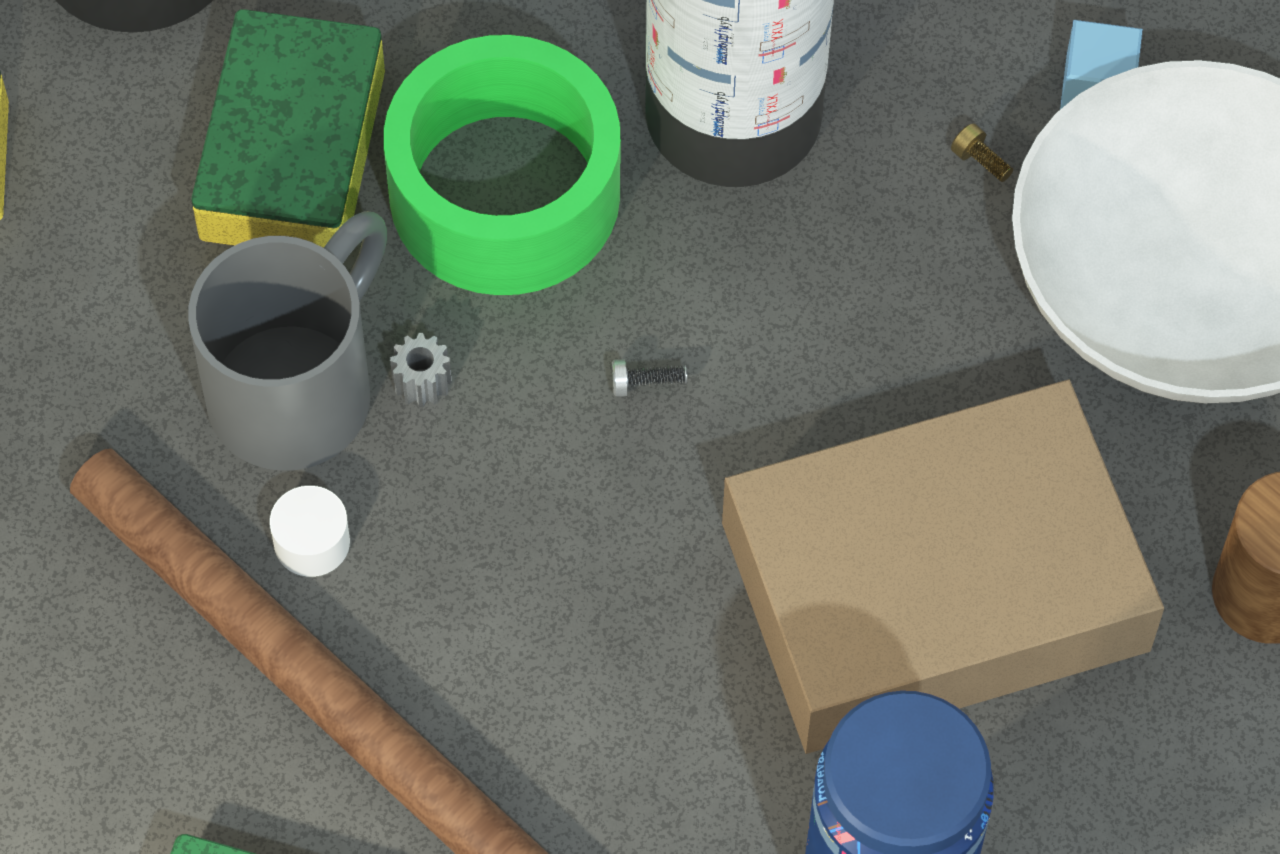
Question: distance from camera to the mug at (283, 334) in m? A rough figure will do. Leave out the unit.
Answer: 1.6

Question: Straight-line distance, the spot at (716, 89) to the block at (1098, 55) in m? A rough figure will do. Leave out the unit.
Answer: 0.2

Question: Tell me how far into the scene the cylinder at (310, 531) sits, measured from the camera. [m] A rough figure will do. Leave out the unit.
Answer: 1.5

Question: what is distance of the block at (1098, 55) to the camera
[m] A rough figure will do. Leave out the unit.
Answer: 1.6

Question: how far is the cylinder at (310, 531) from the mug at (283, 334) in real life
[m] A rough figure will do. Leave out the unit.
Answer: 0.1

